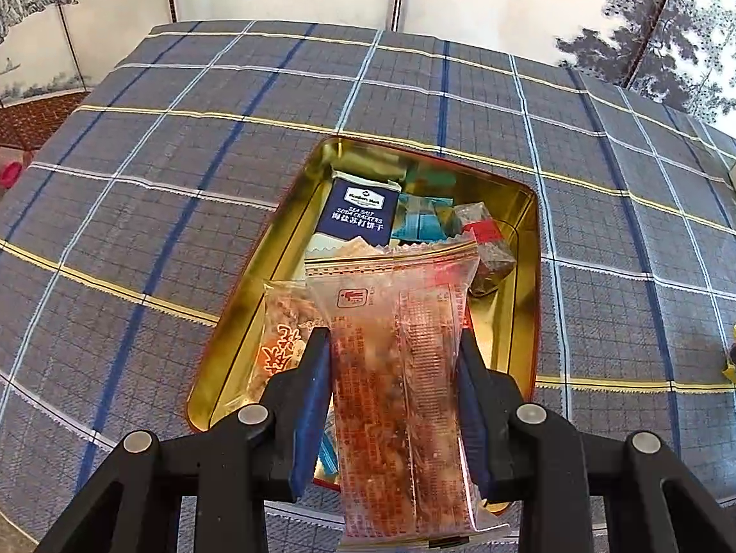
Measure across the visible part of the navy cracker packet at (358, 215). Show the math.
True size ≈ 5.3 cm
Edges: (324, 208), (392, 223)
Apparent size = √((392 - 324)² + (223 - 208)²) = 70 px
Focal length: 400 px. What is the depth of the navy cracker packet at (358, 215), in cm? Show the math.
Distance from the camera = focal length · true size / apparent size = 400 · 5.3 / 70 = 30.3 cm
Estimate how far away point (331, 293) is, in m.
0.117
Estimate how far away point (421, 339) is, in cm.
10.7
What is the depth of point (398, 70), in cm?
47.3
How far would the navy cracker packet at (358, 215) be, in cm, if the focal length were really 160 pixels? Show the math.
Distance from the camera = focal length · true size / apparent size = 160 · 5.3 / 70 = 12.1 cm
